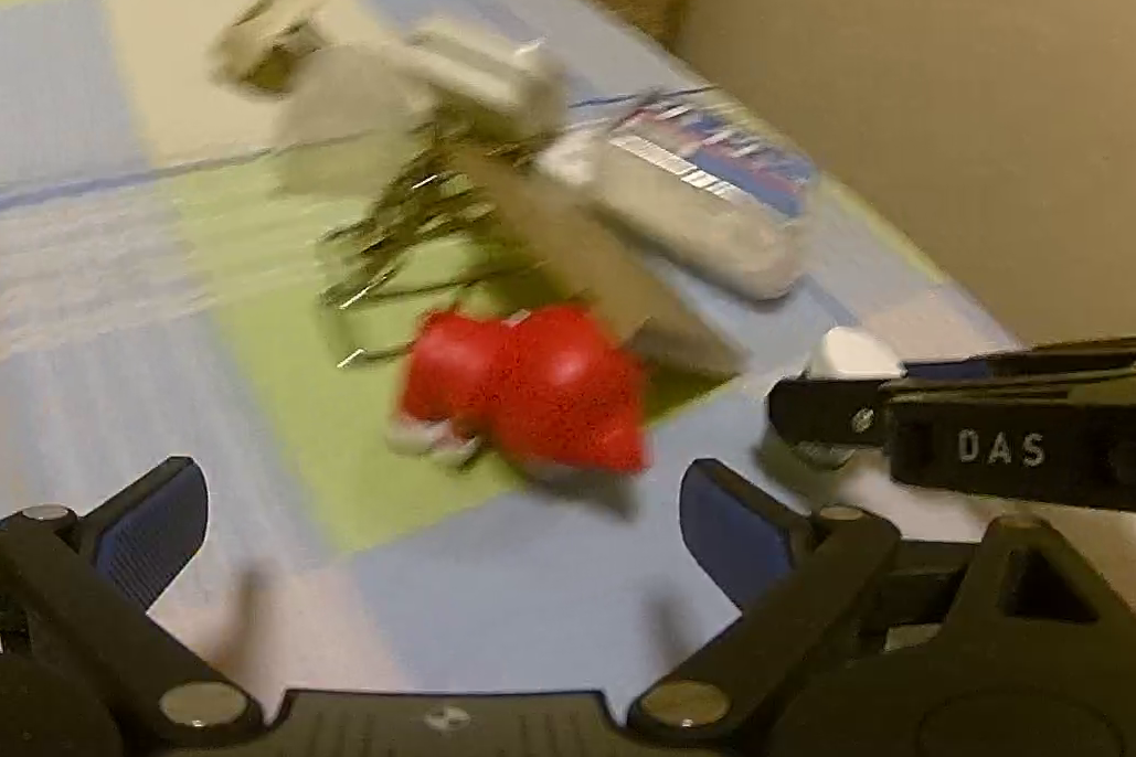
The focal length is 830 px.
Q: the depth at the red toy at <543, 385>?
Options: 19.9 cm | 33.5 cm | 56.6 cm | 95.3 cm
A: 19.9 cm
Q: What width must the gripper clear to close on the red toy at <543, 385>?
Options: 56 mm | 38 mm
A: 38 mm
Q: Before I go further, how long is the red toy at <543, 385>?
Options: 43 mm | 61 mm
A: 61 mm
